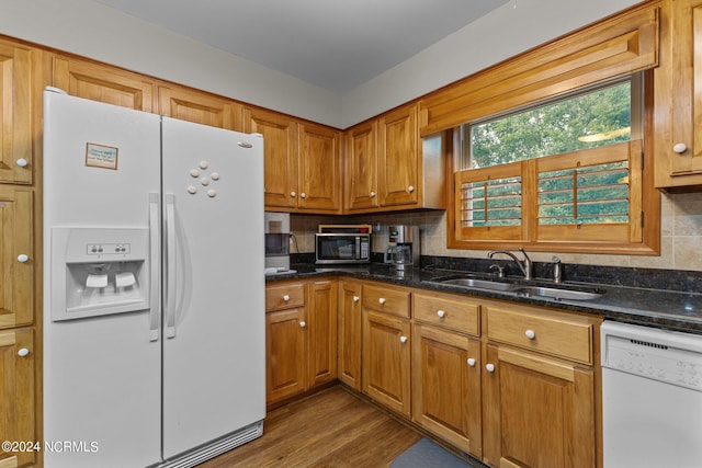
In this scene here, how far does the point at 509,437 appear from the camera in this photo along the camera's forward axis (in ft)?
4.77

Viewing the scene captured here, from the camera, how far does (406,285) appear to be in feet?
6.29

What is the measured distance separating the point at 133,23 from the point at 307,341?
2.32 metres

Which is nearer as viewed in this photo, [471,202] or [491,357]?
[491,357]

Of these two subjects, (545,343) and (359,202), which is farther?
(359,202)

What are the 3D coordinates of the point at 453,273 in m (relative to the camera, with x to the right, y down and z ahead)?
(0.74, 0.28, 2.27)

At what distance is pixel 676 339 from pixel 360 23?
2.16 m

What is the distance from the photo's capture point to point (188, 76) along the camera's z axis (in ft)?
6.92

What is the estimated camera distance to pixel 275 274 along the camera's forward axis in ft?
7.06

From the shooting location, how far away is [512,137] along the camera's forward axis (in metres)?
2.10

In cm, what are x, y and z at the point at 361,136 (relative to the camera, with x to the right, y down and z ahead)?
(9, -86, 277)

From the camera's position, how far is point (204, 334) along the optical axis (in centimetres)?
167

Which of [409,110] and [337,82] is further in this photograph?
[337,82]

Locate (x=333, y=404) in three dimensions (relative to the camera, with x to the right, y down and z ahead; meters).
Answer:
(-0.12, 1.22, 2.25)

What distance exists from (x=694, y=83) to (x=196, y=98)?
2562 mm

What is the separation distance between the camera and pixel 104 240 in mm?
1395

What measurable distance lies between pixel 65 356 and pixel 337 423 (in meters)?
1.50

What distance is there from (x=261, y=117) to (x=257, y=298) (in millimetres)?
1405

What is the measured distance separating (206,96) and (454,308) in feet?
6.94

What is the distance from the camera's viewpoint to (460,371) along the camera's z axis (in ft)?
5.41

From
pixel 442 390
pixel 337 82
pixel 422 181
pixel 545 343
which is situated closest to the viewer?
pixel 545 343

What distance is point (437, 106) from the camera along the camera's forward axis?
2.15 metres

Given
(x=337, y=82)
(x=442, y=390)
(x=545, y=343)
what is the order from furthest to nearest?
(x=337, y=82), (x=442, y=390), (x=545, y=343)
